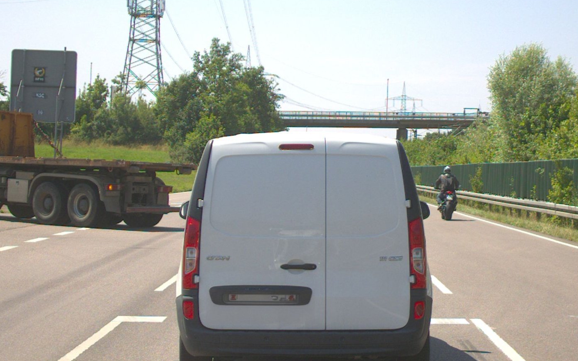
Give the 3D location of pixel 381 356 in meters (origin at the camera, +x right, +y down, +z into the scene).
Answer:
(0.60, 1.14, 9.27)

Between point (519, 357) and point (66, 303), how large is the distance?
6396 mm

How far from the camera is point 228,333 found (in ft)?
30.6

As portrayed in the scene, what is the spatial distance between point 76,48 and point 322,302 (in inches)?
1678

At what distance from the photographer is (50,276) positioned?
19.6 metres

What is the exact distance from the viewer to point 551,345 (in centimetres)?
1245

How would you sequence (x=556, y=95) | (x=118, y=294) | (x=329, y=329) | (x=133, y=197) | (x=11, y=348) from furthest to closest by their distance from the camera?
(x=556, y=95), (x=133, y=197), (x=118, y=294), (x=11, y=348), (x=329, y=329)

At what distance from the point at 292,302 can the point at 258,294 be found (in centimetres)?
23

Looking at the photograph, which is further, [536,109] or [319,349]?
[536,109]

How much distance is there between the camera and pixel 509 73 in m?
65.4

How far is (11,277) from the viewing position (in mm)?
19420

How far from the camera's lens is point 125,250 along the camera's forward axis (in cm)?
2579

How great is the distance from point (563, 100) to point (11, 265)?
4506 cm

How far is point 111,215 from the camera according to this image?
35.5m

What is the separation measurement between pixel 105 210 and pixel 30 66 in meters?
16.3

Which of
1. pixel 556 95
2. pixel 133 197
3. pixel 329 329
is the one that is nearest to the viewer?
pixel 329 329

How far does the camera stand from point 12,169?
1546 inches

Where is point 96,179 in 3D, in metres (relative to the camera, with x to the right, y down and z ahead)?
(-4.97, -0.03, 37.05)

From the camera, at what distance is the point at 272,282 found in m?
9.35

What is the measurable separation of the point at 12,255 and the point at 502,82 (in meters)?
44.9

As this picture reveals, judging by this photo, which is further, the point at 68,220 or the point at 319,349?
the point at 68,220

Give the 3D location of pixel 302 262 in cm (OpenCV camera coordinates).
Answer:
(9, 54, 931)

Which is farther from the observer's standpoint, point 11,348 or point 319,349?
point 11,348
